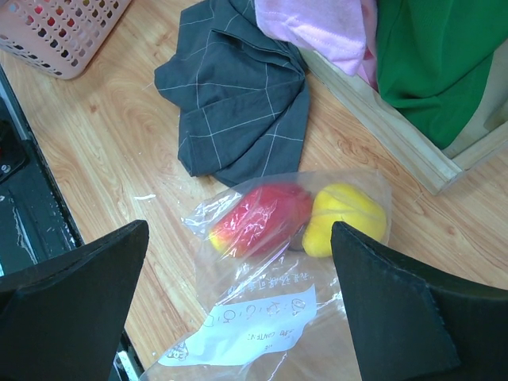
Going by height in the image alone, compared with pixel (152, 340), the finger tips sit higher.
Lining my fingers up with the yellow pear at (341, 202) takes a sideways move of 9.4 cm right.
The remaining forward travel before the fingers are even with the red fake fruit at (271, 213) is 9.8 cm.
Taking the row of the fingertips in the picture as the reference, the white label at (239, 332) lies below it.
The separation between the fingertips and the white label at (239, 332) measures 12.7 cm.
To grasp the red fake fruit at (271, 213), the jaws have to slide right.
